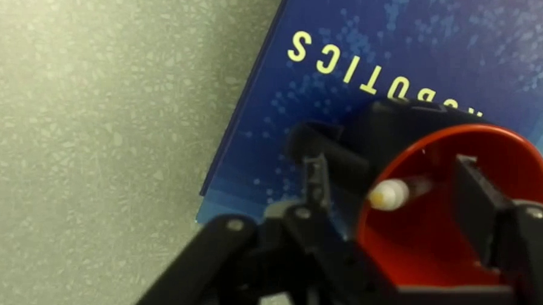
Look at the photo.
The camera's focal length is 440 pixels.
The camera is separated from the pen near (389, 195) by 0.158 metres.
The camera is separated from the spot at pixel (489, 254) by 0.132 metres.
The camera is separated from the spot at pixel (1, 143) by 0.267 metres.
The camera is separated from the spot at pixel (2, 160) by 0.270 metres.
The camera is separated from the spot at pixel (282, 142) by 0.249 metres.
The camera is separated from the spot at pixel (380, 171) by 0.166 metres.
